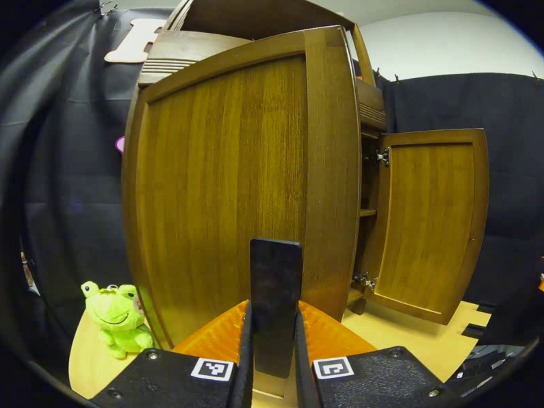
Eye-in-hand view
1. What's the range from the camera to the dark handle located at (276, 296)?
approx. 11.3 cm
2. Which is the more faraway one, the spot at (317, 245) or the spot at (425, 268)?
the spot at (425, 268)
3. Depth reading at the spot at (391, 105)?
approx. 109.3 cm
